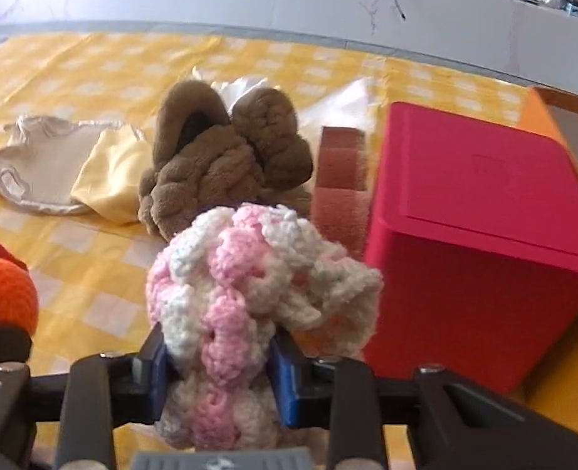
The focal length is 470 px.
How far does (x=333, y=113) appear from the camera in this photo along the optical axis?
406 mm

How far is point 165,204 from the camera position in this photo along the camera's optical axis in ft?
0.935

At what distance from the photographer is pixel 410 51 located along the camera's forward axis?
1655 mm

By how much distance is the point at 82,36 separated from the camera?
620mm

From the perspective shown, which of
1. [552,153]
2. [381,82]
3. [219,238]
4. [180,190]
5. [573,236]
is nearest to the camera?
[219,238]

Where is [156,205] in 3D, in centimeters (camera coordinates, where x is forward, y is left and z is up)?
(28.7, 8.3, 1.8)

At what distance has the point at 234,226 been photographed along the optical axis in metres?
0.122

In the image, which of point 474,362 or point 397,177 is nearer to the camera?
point 397,177

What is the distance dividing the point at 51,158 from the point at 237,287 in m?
0.346

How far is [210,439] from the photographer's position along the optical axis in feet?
0.349

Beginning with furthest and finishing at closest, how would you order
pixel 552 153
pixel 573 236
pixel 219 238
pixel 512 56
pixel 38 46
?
pixel 512 56 → pixel 38 46 → pixel 552 153 → pixel 573 236 → pixel 219 238

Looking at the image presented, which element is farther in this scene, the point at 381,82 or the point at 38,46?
the point at 38,46

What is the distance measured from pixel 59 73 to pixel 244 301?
0.544 m

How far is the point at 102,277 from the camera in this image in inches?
11.77

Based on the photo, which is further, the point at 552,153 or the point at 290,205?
the point at 290,205

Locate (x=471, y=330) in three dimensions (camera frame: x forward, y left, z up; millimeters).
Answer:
(223, -93, -48)

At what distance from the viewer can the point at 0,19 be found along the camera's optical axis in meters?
1.886

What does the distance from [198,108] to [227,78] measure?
235mm

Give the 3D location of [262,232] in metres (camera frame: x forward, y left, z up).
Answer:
(0.119, 0.007, 0.001)

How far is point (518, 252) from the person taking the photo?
18.4 centimetres

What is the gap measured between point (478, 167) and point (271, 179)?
15.2 cm

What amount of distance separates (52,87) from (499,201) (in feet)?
1.653

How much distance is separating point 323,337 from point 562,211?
0.486 feet
